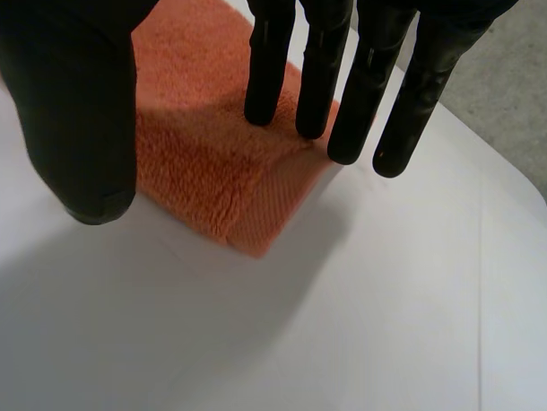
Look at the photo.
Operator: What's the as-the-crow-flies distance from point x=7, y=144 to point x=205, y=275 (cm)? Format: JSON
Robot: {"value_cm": 8.4}
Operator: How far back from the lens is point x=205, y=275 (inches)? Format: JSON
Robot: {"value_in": 5.2}
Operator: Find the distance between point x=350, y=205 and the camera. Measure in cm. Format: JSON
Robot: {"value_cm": 21.4}
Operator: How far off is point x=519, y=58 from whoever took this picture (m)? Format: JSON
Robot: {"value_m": 0.490}
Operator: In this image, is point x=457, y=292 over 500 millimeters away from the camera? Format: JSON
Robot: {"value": false}
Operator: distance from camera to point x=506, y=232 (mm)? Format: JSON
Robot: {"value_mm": 326}
